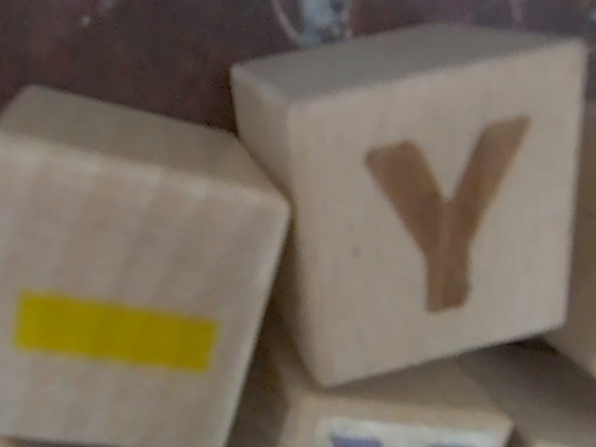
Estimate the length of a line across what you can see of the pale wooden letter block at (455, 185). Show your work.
Actual size: about 3.0 cm
Opposite edges: (295, 222), (576, 158)
Size in pixels = sqrt((576 - 295)^2 + (222 - 158)^2) = 288 px
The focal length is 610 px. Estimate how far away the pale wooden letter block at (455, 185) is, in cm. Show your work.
Depth = focal length * actual size / size in pixels = 610 * 3.0 / 288 = 6.4 cm
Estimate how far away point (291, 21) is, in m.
0.082
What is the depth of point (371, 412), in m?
0.073
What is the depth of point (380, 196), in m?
0.060
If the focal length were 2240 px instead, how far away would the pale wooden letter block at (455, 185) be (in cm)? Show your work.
Depth = focal length * actual size / size in pixels = 2240 * 3.0 / 288 = 23.3 cm
